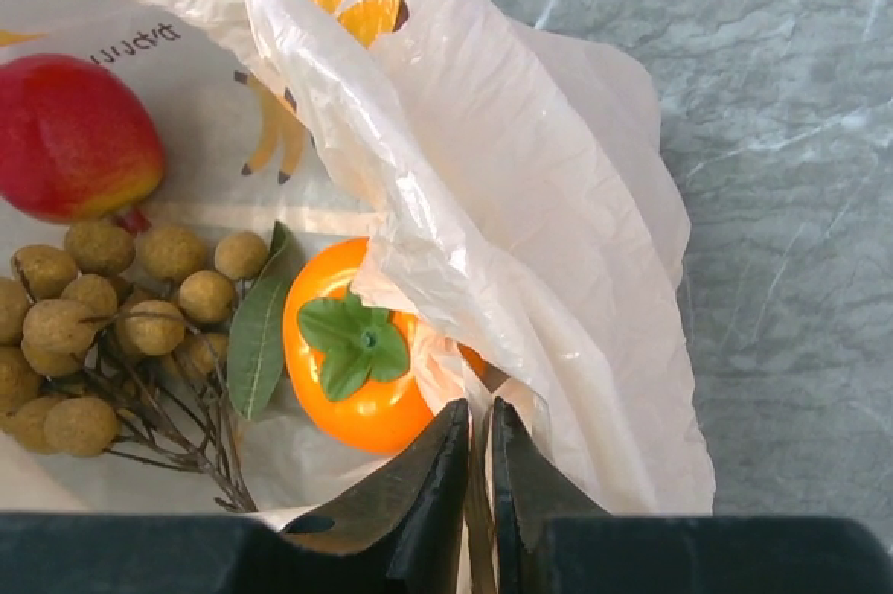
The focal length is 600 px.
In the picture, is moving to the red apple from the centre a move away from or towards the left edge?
Towards
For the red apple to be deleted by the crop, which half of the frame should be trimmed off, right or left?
Left
